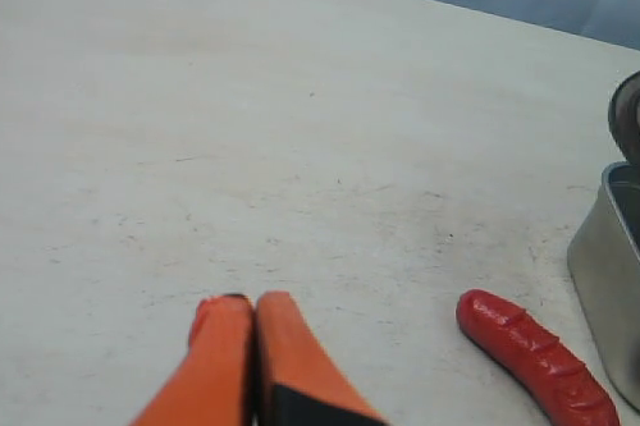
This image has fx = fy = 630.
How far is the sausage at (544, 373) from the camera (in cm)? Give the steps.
Actual size ≈ 2.6 cm
Endpoints: (528, 389), (569, 351)
Size in pixels = √((569 - 528)² + (389 - 351)²) = 56 px
Distance = focal length × actual size / size in pixels = 630 × 2.6 / 56 = 29.2 cm
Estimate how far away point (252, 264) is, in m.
0.336
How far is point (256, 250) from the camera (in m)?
0.343
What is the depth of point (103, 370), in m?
0.272
